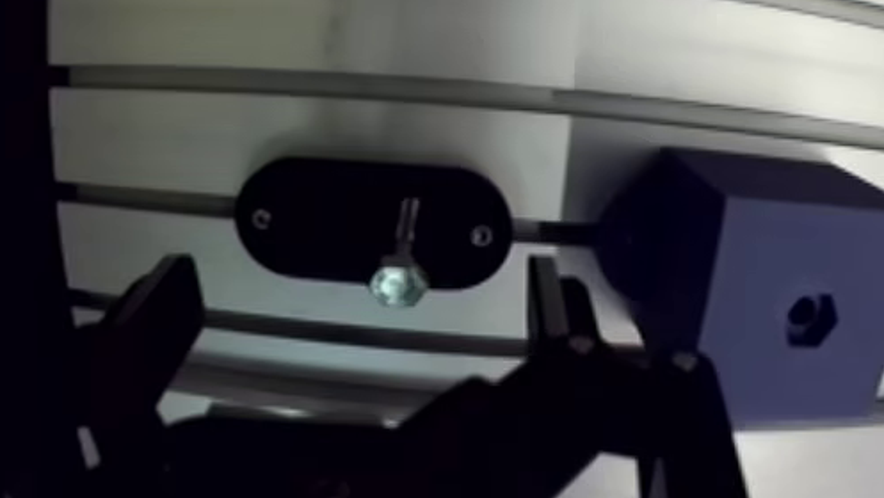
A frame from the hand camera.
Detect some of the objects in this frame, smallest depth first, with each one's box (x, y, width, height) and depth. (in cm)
1. silver metal bolt: [370, 261, 59, 47], 20.5 cm
2. black oval plate: [235, 158, 277, 132], 24.3 cm

